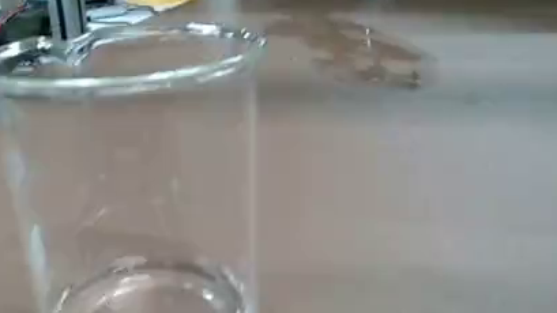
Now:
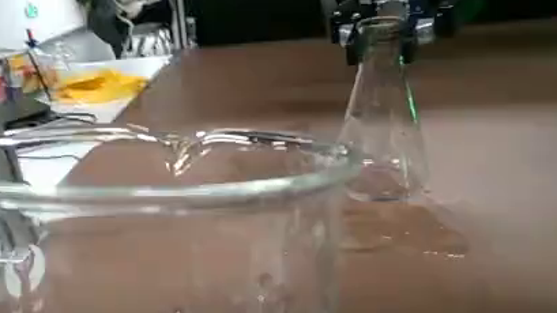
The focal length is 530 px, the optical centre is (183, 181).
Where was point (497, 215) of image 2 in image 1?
[453, 51]
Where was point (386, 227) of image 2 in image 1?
[360, 53]
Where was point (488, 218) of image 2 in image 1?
[444, 51]
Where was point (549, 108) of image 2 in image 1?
[547, 10]
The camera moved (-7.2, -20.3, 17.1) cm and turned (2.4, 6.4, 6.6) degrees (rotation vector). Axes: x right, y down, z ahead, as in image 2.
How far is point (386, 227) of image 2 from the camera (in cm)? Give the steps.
Match in image 1: (360, 53)
Lens distortion: small
Without the rotation = (360, 53) rotated by (-2.4, -6.4, -6.6) degrees = (281, 64)
Parallax in y = 64 - 227 = -163 px
Pixels from centre = 64 - 181 = -117 px
Depth = (focal length * move down - pixels from centre * move ahead) / parallax = (530 * (-20.3) - (-117) * 17.1) / (-163) = (-10759 - (-2000.7)) / (-163) = -8758.3 / (-163) = 53.7 cm
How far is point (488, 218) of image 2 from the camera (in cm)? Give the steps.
Match in image 1: (444, 51)
Lens distortion: small
Without the rotation = (444, 51) rotated by (-2.4, -6.4, -6.6) degrees = (358, 55)
Parallax in y = 55 - 218 = -163 px
Pixels from centre = 55 - 181 = -126 px
Depth = (focal length * move down - pixels from centre * move ahead) / parallax = (530 * (-20.3) - (-126) * 17.1) / (-163) = (-10759 - (-2154.6)) / (-163) = -8604.4 / (-163) = 52.8 cm
